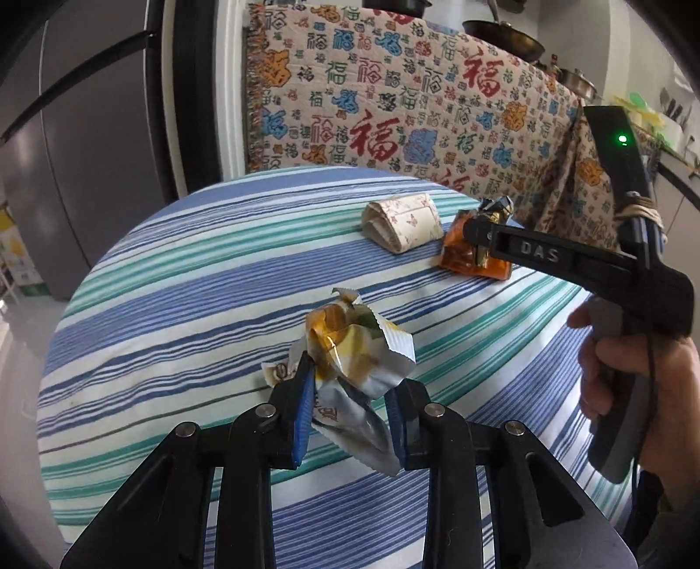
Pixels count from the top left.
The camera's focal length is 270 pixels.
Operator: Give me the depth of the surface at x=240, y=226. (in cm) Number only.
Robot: 28.3
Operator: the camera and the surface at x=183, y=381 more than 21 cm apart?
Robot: no
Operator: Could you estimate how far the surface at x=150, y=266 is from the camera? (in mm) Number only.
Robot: 222
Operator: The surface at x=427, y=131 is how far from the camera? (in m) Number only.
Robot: 0.565
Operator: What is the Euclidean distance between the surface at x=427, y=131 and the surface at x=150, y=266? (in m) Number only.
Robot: 0.644
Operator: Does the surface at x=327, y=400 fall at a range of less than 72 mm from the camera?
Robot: no
